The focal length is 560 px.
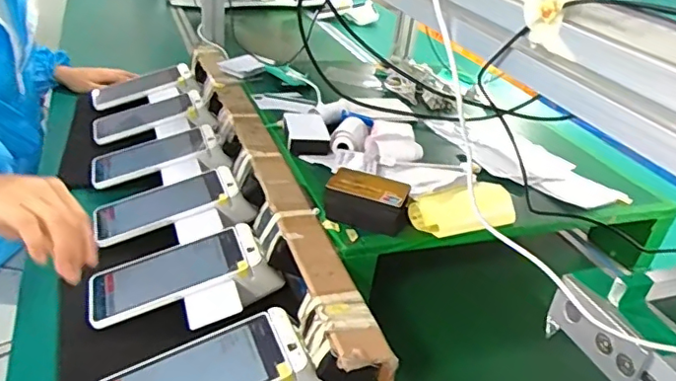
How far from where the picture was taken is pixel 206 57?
1079 mm

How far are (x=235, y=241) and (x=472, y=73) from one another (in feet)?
1.911

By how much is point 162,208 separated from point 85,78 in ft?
1.780

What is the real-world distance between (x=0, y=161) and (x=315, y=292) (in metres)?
0.307

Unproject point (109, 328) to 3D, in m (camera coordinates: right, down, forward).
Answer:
(-0.234, 0.141, 0.577)

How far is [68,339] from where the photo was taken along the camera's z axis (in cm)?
57.2

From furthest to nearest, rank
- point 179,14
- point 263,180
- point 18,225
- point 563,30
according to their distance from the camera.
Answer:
1. point 179,14
2. point 263,180
3. point 18,225
4. point 563,30

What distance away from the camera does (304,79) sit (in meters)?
0.952

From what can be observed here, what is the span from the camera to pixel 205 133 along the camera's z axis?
86.5 centimetres

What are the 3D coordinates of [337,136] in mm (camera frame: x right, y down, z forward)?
(-1, -72, 760)

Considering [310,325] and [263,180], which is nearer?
[310,325]

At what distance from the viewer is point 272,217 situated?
0.643 meters

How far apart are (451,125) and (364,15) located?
1007mm

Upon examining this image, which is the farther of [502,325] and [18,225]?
[502,325]

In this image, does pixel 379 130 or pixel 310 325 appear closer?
pixel 310 325

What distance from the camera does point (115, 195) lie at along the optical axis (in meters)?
0.785

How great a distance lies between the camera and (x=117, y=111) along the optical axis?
1.007 m

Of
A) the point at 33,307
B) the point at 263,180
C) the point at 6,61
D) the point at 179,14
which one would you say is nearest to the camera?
the point at 33,307

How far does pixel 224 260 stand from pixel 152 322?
0.101 meters

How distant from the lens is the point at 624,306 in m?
0.399

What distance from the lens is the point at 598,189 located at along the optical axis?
0.782 m

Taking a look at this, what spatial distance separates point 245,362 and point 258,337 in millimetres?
30

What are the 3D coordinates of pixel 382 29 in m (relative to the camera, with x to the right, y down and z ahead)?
(0.142, -0.512, 1.791)
